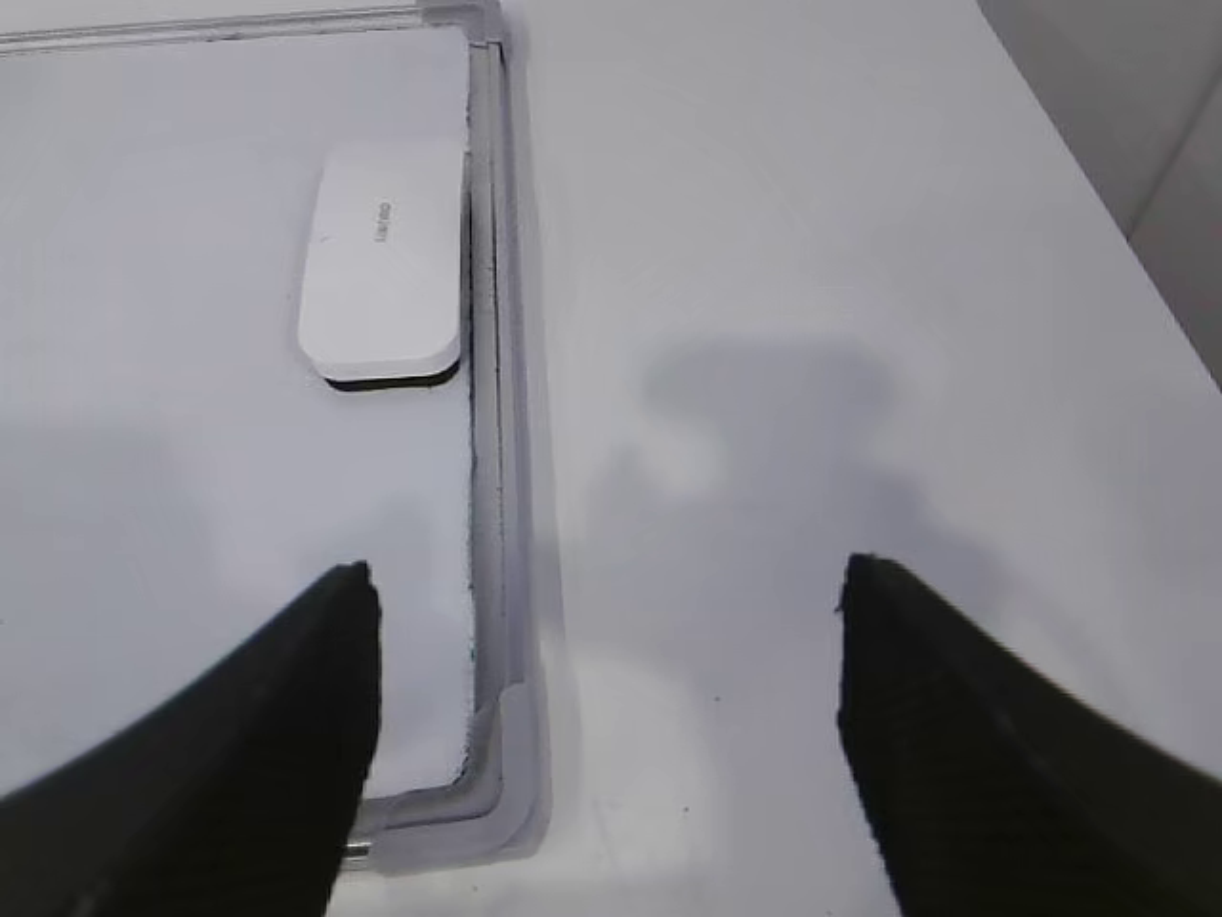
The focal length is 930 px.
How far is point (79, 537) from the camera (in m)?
0.33
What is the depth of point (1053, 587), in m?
0.33
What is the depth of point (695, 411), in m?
0.37
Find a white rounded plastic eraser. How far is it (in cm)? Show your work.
Pixel: (379, 319)
Endpoints: (307, 259), (458, 261)
Size in the image = √((458 − 307)² + (261 − 259)²) = 151 px
Physical size ≈ 5.9 cm
Depth = focal length × physical size / size in the image = 930 × 5.9 / 151 = 36.3 cm
